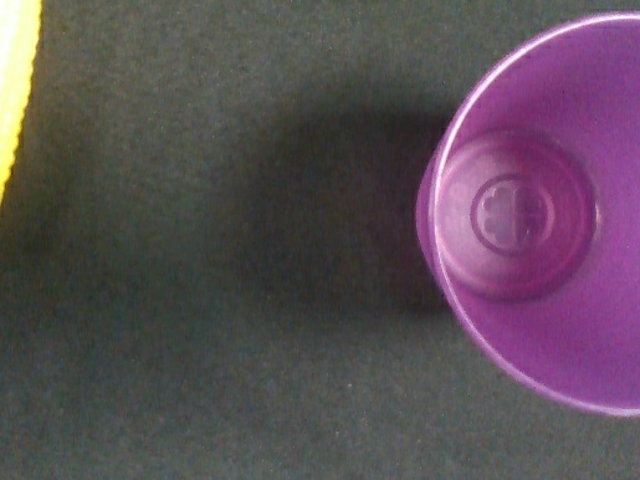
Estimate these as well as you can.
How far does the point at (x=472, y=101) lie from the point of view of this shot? 0.140 metres
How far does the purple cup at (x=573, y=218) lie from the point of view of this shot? 0.226 metres
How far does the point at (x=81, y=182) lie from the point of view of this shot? 0.228 metres
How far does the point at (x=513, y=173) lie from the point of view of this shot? 0.226 metres
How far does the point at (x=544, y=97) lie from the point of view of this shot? 0.193 metres
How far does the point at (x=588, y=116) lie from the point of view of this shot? 0.198 metres
